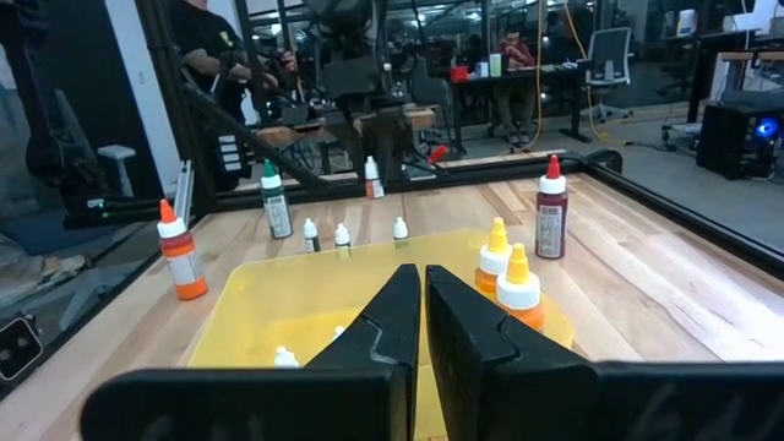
- If a depth map placed the small bottle at (178, 246) at the distance where the orange bottle at (518, 281) really is, would the mapped distance for the small bottle at (178, 246) be too low or too high?
- too low
- After turning the printed photo 360 degrees, which side of the orange bottle at (518, 281) is the small bottle at (178, 246) on, right or left?
- left
- If the column index for the small bottle at (178, 246) were accidentally copied from the orange bottle at (518, 281), would it be too large or too small, with columns numbered left to right?
- too large
